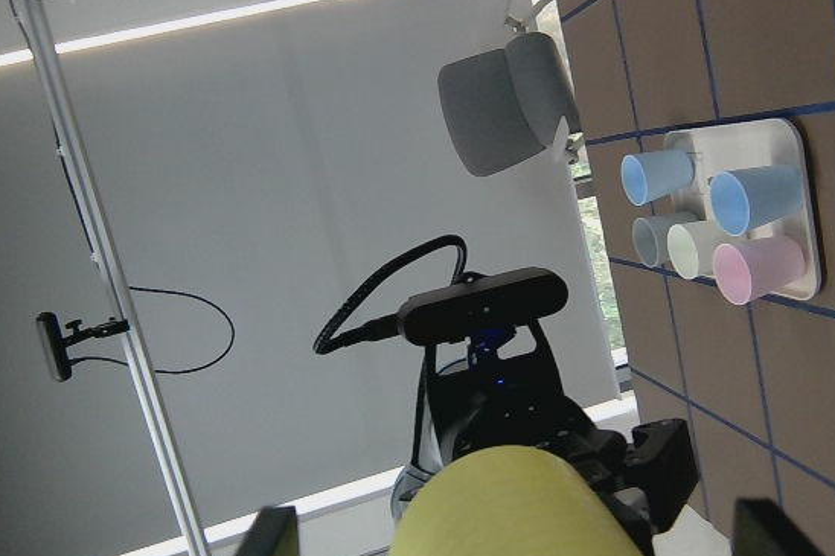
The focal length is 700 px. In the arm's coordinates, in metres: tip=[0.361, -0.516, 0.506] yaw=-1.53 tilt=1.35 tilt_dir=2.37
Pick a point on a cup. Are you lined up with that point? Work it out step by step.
Cup: pixel (515, 536)
Spot straight below the gripper: right of the picture
Gap right in the picture ≈ -0.008 m
Gap up in the picture ≈ -0.032 m
Picture right, in the arm's axes = (cos(yaw), sin(yaw)) = (cos(-1.53), sin(-1.53)) = (0.041, -0.999)
Picture up, in the arm's axes = (-sin(yaw), cos(yaw)) = (0.999, 0.041)
Move = gap right × picture right + gap up × picture up = -0.008 × (0.041, -0.999) + (-0.032) × (0.999, 0.041) = (-0.032, 0.007) m
Target = tip + move = (0.361, -0.516) + (-0.032, 0.007) = (0.329, -0.509) m
Length of the move = √((-0.032)² + 0.007²) = 0.033 m
Lined up (within 0.02 m)? 0.033 ≥ 0.02, so no
